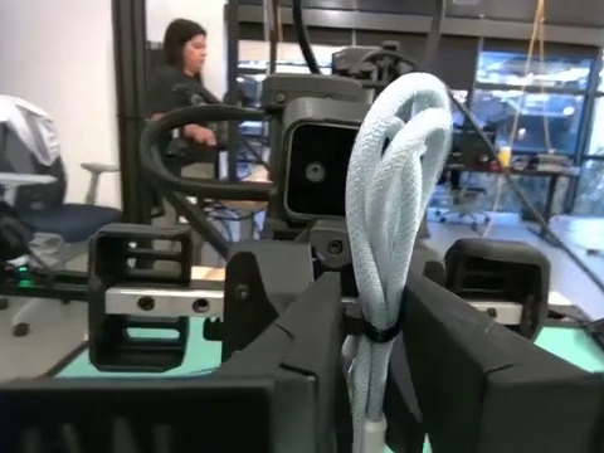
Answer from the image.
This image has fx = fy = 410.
Out of the surface at (127,239) and the surface at (408,213), closest to the camera is the surface at (408,213).
Seen from the camera, the surface at (453,69) lies at a depth of 3.79 m.
From the look of it, the surface at (311,337) is 0.07 m from the camera.
Looking at the surface at (542,134) and the surface at (79,89), what sits nearer the lens is the surface at (79,89).
The distance separating the surface at (79,89) and the surface at (408,213) is roughly 3.66 m.
